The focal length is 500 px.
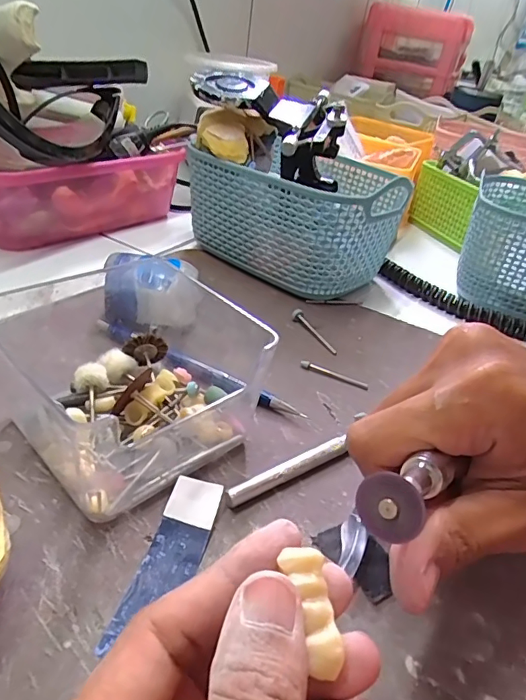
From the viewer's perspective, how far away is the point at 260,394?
0.889ft

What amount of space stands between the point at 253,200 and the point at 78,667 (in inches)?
11.50

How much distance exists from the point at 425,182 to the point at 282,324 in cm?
29.6

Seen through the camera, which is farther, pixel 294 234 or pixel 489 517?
pixel 294 234

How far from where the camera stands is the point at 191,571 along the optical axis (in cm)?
18.8

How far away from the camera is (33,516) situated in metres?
0.198

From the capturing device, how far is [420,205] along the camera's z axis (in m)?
0.548

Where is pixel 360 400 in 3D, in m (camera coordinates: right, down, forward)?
(0.056, 0.029, 0.286)

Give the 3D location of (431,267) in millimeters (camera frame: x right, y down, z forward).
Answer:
(167, -82, 493)

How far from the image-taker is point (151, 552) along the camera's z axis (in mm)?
191

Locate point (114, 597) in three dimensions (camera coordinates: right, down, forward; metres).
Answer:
(-0.052, 0.088, 0.176)

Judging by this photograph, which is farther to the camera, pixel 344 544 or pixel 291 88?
pixel 291 88

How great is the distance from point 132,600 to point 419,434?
113 millimetres

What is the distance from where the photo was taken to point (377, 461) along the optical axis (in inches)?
6.55

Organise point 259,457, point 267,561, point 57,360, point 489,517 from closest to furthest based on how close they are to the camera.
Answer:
point 267,561
point 489,517
point 259,457
point 57,360

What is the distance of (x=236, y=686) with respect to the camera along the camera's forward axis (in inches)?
3.98

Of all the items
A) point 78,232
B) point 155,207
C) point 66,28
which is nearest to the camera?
point 78,232

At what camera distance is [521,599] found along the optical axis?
0.195 m

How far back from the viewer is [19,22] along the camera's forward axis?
287mm

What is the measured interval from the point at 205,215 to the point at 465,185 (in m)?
0.266

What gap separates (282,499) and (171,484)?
4.9 centimetres

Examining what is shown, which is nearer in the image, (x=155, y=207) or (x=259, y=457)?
(x=259, y=457)

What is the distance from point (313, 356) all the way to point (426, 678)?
18.3 centimetres
